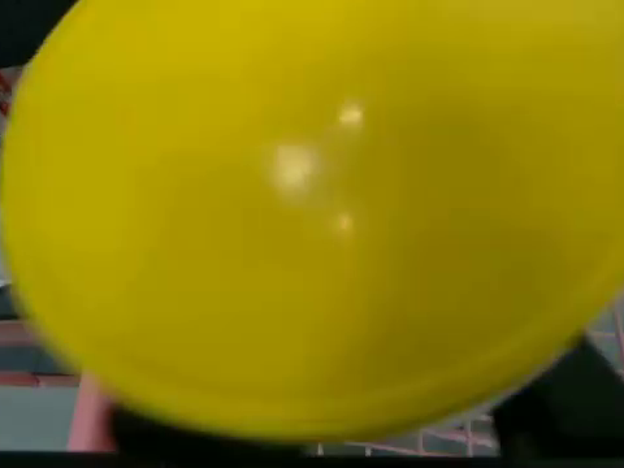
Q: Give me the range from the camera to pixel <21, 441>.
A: 1.073 meters.
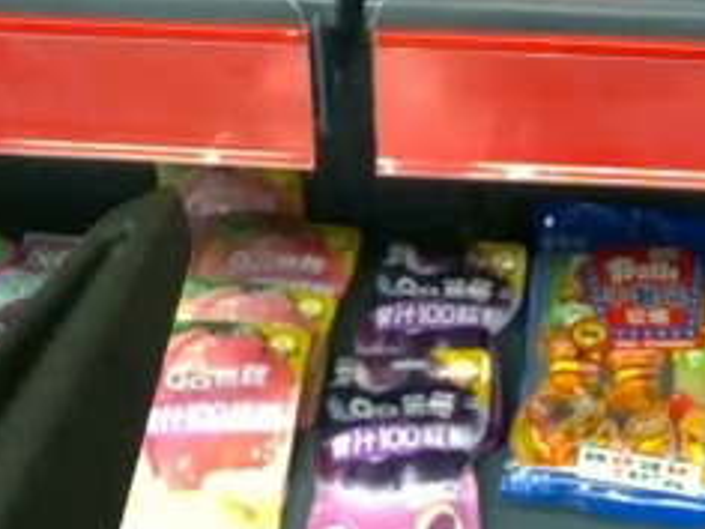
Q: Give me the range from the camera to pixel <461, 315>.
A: 0.669 meters.
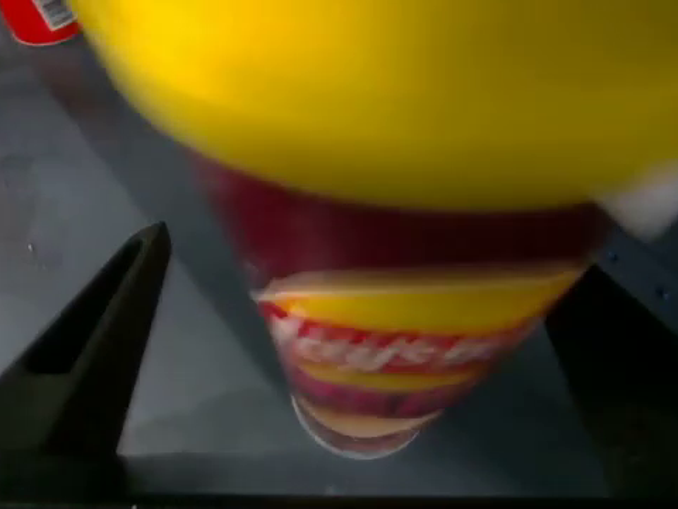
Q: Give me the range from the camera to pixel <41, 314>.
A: 0.236 meters.
